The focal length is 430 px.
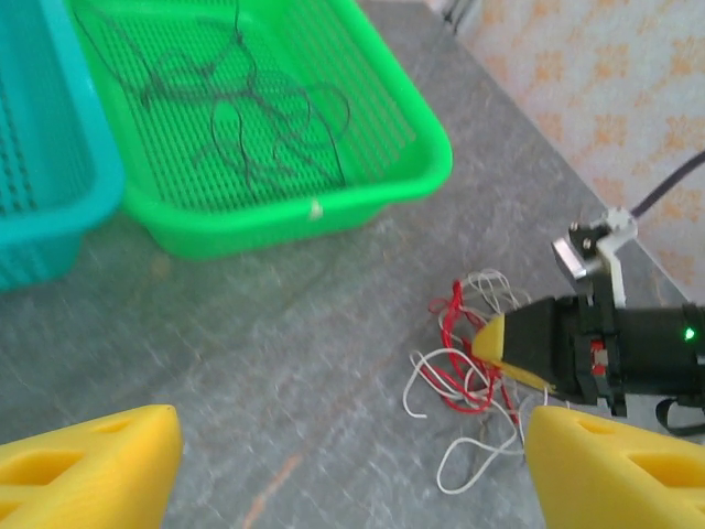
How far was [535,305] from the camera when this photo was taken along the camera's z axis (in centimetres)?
30.3

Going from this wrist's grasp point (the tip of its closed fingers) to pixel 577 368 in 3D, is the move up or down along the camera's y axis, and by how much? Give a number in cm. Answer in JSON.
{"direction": "down", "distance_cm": 2.6}

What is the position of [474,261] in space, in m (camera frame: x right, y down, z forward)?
(0.129, -0.004, 0.438)

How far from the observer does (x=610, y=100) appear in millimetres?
625

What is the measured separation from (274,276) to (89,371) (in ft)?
0.468

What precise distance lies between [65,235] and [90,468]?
16.8 centimetres

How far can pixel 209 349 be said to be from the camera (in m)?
0.300

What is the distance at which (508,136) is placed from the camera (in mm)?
588

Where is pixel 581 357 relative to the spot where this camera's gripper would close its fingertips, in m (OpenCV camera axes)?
(0.138, 0.020, 0.162)

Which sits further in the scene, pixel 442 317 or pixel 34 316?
pixel 442 317

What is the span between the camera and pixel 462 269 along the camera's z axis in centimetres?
42.7

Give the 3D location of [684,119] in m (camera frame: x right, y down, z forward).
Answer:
(0.443, -0.192, 0.564)

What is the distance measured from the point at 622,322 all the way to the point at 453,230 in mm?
208

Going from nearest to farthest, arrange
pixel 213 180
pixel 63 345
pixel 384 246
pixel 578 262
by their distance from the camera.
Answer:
pixel 63 345
pixel 578 262
pixel 213 180
pixel 384 246

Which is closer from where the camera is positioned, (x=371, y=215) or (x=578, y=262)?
(x=578, y=262)

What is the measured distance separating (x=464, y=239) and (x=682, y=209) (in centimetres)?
37.4

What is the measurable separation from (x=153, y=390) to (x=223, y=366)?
1.79 inches

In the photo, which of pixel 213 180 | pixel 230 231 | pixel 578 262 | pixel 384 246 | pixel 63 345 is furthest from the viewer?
pixel 384 246

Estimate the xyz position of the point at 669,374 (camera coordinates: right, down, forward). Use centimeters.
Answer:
(18.7, 6.3, 24.9)

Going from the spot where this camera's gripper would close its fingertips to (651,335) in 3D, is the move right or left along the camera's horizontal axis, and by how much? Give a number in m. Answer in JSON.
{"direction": "right", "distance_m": 0.179}

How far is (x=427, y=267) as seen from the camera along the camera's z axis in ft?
1.352

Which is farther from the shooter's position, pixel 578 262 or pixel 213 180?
pixel 213 180

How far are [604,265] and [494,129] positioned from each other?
334mm

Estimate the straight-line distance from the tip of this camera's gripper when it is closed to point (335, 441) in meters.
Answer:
0.223

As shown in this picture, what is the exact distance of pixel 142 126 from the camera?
1.209 feet

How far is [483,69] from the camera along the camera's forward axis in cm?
66.4

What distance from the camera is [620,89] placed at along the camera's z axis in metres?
0.611
